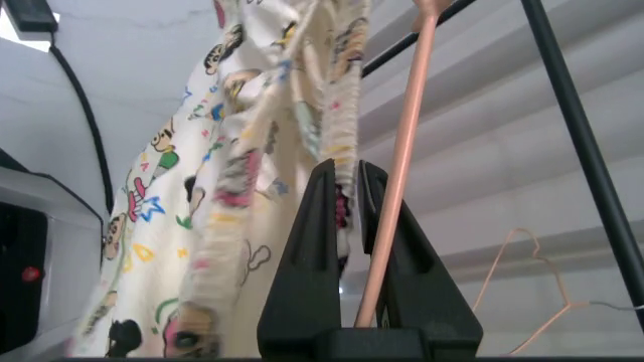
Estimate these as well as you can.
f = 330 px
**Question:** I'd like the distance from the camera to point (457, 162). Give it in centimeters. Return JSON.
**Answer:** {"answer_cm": 107.7}

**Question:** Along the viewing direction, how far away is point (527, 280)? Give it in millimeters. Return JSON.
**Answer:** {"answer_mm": 855}

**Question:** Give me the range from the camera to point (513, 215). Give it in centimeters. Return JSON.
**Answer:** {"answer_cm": 91.3}

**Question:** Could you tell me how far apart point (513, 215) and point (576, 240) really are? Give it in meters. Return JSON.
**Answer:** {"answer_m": 0.155}

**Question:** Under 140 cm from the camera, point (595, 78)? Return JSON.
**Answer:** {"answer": true}

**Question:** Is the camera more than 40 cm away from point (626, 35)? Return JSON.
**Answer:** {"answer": true}

